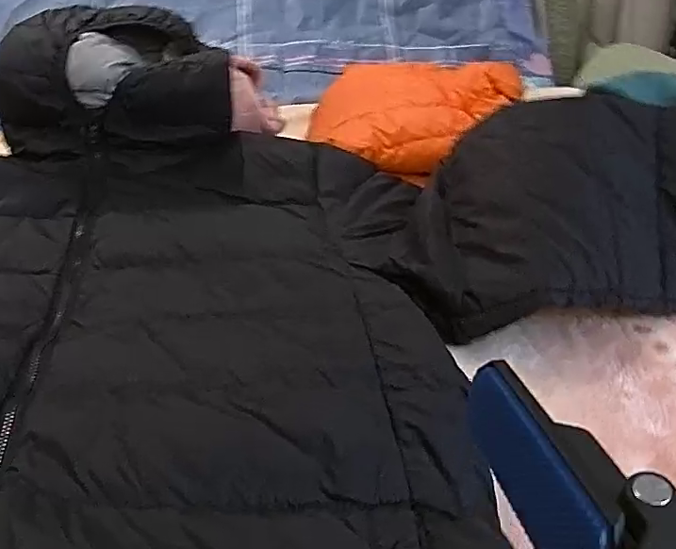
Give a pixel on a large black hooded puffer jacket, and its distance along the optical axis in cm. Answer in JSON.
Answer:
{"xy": [164, 345], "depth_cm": 30.4}

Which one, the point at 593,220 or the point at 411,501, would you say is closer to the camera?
the point at 411,501

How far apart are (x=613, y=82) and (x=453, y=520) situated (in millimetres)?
349

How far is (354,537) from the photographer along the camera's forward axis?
0.692ft

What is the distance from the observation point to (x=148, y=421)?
9.94 inches

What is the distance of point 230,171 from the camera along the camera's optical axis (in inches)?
17.94

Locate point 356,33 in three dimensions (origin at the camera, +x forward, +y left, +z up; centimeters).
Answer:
(113.4, -5.1, 49.5)

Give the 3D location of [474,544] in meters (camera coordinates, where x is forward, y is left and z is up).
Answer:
(0.209, -0.058, -0.107)

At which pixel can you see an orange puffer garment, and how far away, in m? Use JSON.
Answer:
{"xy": [417, 124], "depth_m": 0.494}

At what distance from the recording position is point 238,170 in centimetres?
45.7

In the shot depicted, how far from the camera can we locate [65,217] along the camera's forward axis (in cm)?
41.6

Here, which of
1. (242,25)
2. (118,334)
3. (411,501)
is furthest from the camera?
(242,25)

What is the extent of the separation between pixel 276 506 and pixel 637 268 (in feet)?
0.859

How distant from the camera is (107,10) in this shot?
1.580ft

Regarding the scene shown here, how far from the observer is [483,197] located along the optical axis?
365 millimetres

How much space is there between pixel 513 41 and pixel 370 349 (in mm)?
1092

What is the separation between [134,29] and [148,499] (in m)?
0.420

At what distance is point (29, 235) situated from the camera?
15.58 inches

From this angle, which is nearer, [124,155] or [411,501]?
[411,501]
